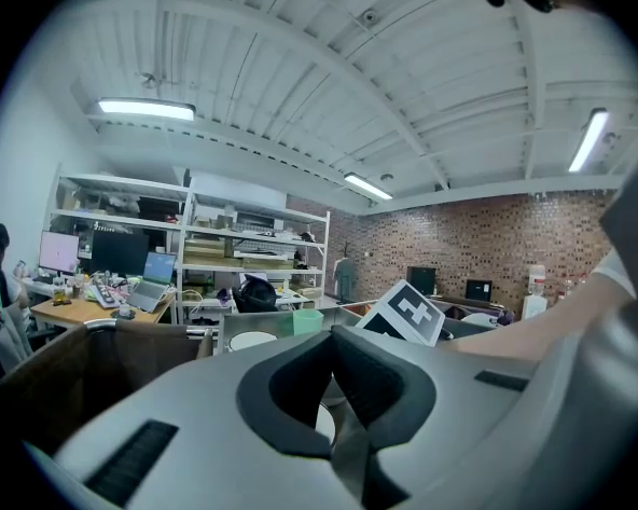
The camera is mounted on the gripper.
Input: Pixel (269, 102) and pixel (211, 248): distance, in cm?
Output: Estimated: 179.6 cm.
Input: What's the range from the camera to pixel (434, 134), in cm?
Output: 147.4 cm from the camera.
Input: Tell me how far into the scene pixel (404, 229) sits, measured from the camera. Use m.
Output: 3.232 m, roughly.
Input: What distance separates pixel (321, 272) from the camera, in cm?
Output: Looks like 258.8 cm.
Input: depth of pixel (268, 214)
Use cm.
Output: Roughly 240.2 cm.
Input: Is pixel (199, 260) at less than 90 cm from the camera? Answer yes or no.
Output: No.
